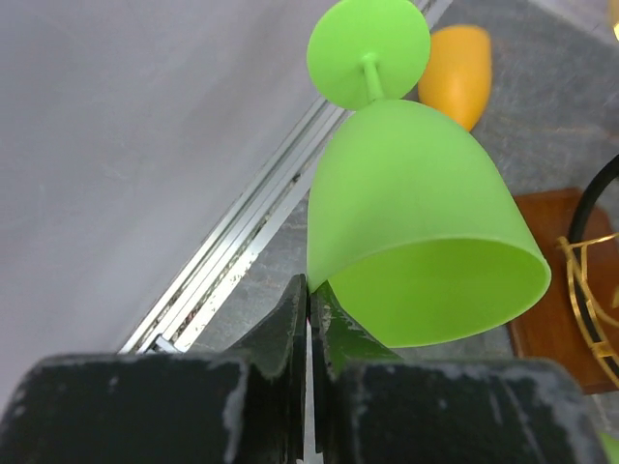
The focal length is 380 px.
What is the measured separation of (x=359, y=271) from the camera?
17.6 cm

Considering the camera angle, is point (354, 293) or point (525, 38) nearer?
point (354, 293)

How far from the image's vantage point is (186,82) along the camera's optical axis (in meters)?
0.284

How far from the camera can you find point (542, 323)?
0.391 metres

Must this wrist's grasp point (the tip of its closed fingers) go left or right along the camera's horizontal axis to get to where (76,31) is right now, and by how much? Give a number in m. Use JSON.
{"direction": "left", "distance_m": 0.121}

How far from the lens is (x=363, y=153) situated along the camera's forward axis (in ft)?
0.448

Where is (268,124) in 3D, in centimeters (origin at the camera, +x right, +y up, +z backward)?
(-5.5, 12.6, -44.5)

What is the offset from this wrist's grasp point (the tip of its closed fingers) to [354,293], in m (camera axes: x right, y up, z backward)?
(0.020, -0.009, -0.022)

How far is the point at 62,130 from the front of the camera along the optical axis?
0.220 meters

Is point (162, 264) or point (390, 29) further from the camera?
point (162, 264)

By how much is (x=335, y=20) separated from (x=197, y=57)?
121 millimetres

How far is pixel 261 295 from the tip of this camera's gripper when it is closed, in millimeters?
281

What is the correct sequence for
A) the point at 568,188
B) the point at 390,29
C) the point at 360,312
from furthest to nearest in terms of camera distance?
the point at 568,188, the point at 390,29, the point at 360,312

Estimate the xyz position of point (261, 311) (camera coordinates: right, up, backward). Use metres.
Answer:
(-0.059, -0.088, -0.416)

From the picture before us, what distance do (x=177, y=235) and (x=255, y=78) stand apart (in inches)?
7.37

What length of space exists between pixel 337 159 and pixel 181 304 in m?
0.368

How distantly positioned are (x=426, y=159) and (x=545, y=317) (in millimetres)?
354

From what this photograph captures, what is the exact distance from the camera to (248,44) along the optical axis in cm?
32.1

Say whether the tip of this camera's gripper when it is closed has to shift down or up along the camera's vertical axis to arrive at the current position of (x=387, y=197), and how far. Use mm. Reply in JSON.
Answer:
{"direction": "up", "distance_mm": 30}

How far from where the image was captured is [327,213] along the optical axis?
0.135 m

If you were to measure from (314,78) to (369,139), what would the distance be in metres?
0.117

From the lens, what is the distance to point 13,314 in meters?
0.276

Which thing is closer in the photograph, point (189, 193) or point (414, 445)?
point (414, 445)

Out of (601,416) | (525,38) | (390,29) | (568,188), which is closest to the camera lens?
(390,29)

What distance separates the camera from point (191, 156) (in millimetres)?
350

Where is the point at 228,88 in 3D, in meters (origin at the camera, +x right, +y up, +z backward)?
(-0.077, 0.127, -0.334)

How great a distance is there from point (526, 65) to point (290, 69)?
0.304 metres
